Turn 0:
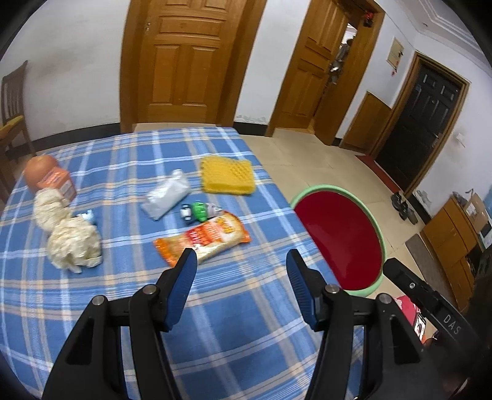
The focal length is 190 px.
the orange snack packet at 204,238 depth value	0.197 m
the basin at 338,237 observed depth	0.450 m
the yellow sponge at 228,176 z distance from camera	0.286 m
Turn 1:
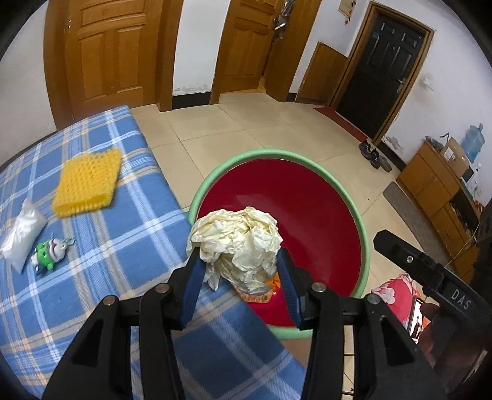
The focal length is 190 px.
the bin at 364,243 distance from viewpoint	0.217 m
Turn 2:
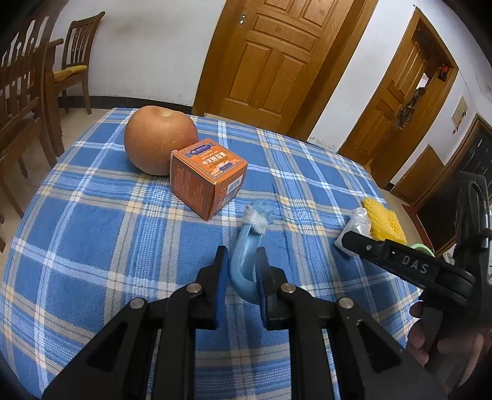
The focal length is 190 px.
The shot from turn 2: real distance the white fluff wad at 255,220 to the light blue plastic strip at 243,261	0.029 m
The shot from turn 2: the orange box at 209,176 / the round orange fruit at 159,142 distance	0.055 m
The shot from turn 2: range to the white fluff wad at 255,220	0.127 m
